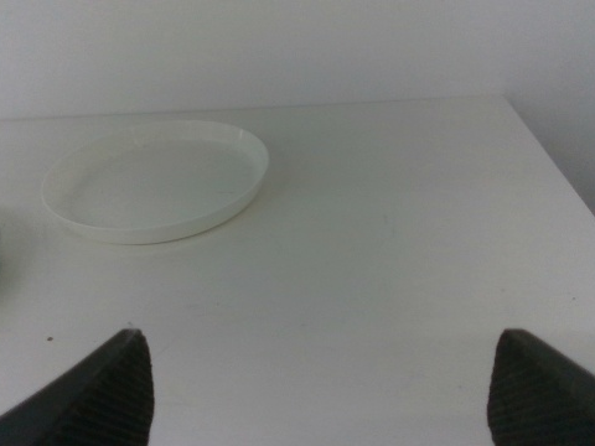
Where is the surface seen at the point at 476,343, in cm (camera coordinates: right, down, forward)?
(10.1, 6.8, 32.0)

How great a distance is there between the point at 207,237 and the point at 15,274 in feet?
0.445

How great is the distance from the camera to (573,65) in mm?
599

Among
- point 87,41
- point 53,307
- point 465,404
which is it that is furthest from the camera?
point 87,41

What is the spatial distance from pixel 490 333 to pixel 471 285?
0.042 metres

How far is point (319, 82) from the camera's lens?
1.984 ft

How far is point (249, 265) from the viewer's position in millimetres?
388

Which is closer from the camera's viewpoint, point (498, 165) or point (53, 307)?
point (53, 307)

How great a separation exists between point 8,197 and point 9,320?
0.168m

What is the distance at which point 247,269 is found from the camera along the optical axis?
384mm

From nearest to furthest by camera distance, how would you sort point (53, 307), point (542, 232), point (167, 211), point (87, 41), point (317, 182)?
point (53, 307) < point (542, 232) < point (167, 211) < point (317, 182) < point (87, 41)

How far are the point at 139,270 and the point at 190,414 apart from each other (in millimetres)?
131

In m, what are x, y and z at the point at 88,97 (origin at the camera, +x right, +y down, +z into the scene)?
(-0.229, -0.138, 0.610)

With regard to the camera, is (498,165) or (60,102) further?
(60,102)

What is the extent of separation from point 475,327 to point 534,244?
100 millimetres

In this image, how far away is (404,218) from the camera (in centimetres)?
42.8

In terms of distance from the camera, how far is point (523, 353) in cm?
10.4

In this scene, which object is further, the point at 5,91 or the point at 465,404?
the point at 5,91

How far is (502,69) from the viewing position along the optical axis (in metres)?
0.601

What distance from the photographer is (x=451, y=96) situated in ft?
2.025

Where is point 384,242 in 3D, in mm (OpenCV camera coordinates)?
(63, 14, 404)

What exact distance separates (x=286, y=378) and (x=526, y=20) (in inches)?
18.14

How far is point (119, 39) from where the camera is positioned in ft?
1.891
